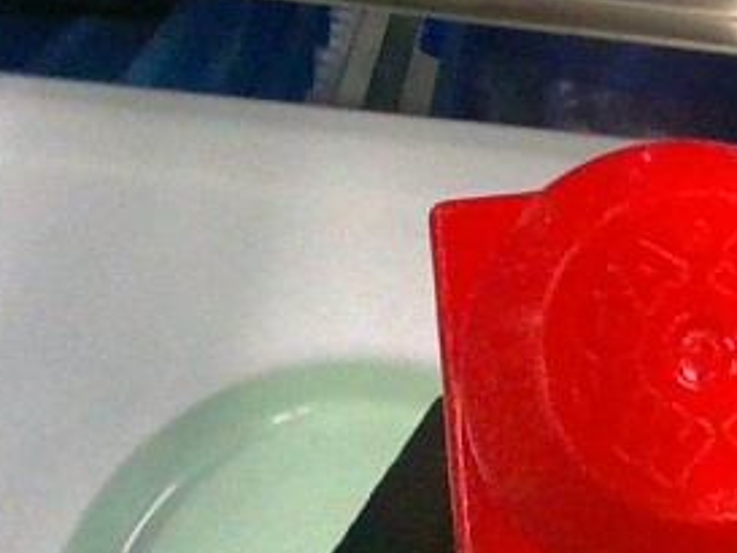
Estimate the camera's range to the red block @ (678, 381). Reply in plain English.
The red block @ (678, 381) lies at roughly 2.5in from the camera.
Estimate the camera's range to the point at (217, 530). Reply in plain English.
The point at (217, 530) lies at roughly 15.8in from the camera.
Estimate the camera's range to the point at (157, 325). Reply in plain English.
The point at (157, 325) lies at roughly 18.2in from the camera.
